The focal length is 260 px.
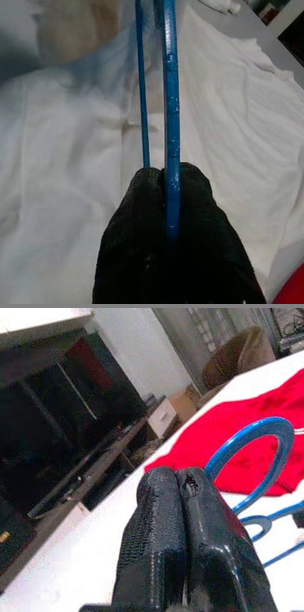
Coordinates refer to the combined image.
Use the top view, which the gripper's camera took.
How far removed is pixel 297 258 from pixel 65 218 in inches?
7.68

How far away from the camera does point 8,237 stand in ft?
0.387

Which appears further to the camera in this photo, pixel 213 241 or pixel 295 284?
pixel 295 284

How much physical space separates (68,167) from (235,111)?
23.1cm

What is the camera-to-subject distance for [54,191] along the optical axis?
0.458 feet

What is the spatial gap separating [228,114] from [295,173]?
9.9cm

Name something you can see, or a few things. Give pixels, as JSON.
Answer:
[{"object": "blue bar", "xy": [170, 113]}]

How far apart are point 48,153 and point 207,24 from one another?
374 mm

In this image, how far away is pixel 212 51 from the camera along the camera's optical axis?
37.7 cm

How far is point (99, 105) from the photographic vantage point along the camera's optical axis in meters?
0.187

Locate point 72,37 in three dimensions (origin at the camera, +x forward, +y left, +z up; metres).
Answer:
(0.224, 0.070, 0.102)

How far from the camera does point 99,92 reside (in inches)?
7.50

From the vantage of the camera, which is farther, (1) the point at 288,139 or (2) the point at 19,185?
(1) the point at 288,139

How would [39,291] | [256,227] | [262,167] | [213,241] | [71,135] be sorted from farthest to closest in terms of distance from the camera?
[262,167] → [256,227] → [71,135] → [39,291] → [213,241]

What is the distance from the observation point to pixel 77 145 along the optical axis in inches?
6.38

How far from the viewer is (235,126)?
0.293 metres

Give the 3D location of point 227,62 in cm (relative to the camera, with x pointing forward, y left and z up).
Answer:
(38.3, -11.2, 13.3)

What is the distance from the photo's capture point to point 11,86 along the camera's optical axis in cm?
16.3
